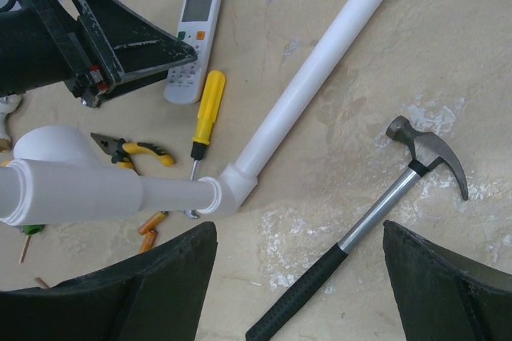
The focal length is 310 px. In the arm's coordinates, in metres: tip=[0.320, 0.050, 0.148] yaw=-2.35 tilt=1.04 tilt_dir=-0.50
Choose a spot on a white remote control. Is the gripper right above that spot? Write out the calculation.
White remote control: pixel (199, 15)
Spot straight below the gripper: (360, 228)
Error right in the picture ≈ -0.170 m
Error up in the picture ≈ 0.232 m
Picture right, in the arm's axes = (cos(yaw), sin(yaw)) = (cos(-2.35), sin(-2.35)) = (-0.703, -0.711)
Picture up, in the arm's axes = (-sin(yaw), cos(yaw)) = (0.711, -0.703)
Move = error right * picture right + error up * picture up = -0.170 * (-0.703, -0.711) + 0.232 * (0.711, -0.703) = (0.284, -0.042) m
Goal = tip + move = (0.320, 0.050) + (0.284, -0.042) = (0.604, 0.008) m
Distance to move = sqrt(0.284^2 + (-0.042)^2) = 0.287 m
Lined up (within 0.02 m)? 0.287 >= 0.02, so no
